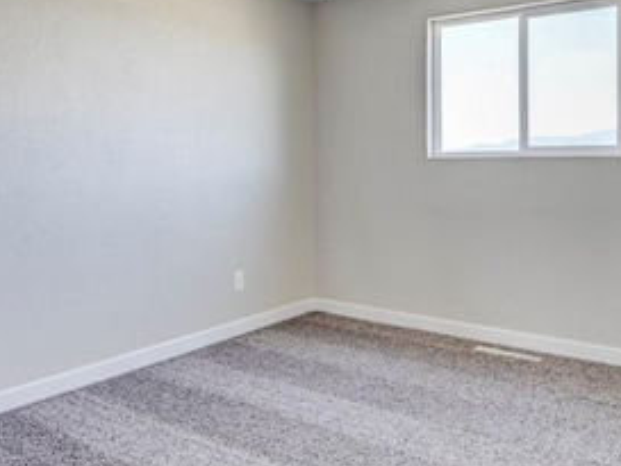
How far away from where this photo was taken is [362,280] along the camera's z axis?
15.0ft

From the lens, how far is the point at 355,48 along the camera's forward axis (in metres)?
4.48

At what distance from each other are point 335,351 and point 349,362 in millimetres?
230

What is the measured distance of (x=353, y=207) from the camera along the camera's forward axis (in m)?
4.59

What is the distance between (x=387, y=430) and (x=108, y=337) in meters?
1.65

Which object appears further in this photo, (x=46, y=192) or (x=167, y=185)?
(x=167, y=185)

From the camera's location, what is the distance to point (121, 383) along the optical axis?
331 centimetres

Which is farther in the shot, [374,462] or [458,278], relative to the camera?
[458,278]

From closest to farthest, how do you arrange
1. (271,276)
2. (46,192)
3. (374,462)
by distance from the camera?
(374,462), (46,192), (271,276)

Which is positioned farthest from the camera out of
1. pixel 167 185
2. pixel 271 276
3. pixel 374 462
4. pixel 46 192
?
pixel 271 276

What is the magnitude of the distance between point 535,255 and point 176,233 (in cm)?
220

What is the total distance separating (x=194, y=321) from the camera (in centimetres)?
391

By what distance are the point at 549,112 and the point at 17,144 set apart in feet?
9.66

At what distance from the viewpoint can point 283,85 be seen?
4.49 meters

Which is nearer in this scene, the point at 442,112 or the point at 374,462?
the point at 374,462

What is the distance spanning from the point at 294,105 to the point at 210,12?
974 mm

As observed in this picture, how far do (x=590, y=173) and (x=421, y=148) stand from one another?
112 centimetres

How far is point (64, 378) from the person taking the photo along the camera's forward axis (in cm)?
319

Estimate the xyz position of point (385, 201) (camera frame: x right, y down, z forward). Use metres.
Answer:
(0.54, -0.23, 4.41)

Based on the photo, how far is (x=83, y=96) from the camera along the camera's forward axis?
10.6ft

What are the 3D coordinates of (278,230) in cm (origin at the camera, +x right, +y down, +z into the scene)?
(-23, -2, 453)

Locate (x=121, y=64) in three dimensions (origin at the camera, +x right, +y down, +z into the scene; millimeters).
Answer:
(-1036, -925, 3401)

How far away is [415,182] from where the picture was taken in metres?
4.26
